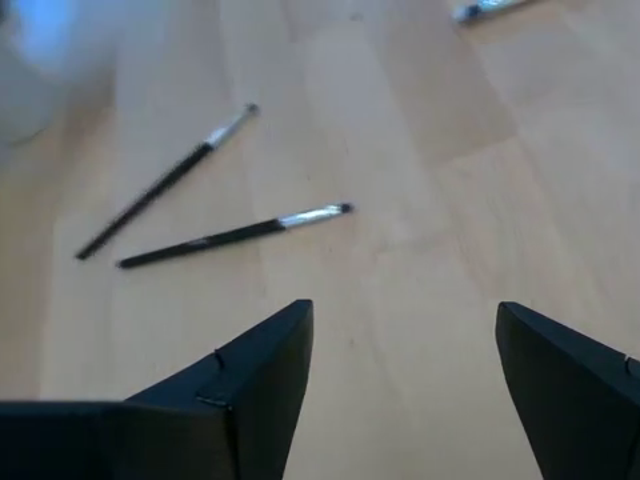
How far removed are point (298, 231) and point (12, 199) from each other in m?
0.234

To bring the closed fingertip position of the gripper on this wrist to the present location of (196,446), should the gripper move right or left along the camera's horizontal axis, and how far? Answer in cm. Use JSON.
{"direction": "left", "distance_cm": 3.6}

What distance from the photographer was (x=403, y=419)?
169mm

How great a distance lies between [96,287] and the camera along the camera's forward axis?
0.262 meters

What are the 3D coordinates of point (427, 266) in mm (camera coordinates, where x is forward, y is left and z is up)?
(190, -48, -12)

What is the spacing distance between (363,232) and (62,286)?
18.9cm

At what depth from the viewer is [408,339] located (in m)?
0.180

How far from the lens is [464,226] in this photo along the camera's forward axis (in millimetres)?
190

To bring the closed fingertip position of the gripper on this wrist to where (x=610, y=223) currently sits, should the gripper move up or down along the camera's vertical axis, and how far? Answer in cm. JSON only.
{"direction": "up", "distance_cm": 2.7}

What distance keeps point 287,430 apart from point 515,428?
0.107m

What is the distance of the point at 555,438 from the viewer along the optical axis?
0.246 ft

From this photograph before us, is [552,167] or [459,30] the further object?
[459,30]

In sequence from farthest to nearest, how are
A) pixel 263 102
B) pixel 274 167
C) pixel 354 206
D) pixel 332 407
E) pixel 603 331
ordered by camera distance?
pixel 263 102 → pixel 274 167 → pixel 354 206 → pixel 332 407 → pixel 603 331

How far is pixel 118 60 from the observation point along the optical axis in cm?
35.2

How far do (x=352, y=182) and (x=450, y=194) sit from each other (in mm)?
51

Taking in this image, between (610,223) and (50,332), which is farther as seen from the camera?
(50,332)

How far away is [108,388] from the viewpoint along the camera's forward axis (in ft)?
0.756

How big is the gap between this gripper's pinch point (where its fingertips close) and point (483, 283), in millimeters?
84

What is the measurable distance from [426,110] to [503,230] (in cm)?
8.0

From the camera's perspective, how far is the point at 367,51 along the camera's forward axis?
256 mm

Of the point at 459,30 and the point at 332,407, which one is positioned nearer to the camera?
the point at 332,407

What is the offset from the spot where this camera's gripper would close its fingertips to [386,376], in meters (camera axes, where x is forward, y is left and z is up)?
(0.070, -0.006, -0.037)

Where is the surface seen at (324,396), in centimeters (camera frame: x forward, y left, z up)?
(18.5, -0.2, -6.7)

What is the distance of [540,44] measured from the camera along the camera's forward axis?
0.695ft

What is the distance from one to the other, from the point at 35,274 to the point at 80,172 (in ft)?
0.240

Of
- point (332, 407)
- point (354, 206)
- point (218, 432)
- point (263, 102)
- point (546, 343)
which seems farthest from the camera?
point (263, 102)

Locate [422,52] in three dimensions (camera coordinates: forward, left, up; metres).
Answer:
(0.240, -0.058, 0.106)
